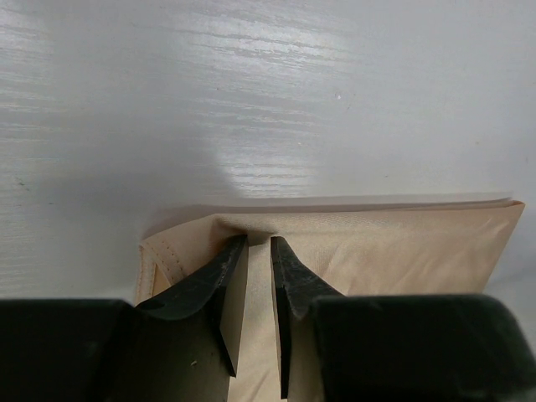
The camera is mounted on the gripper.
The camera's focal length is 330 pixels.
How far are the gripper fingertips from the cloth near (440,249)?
About 0.136 m straight-line.

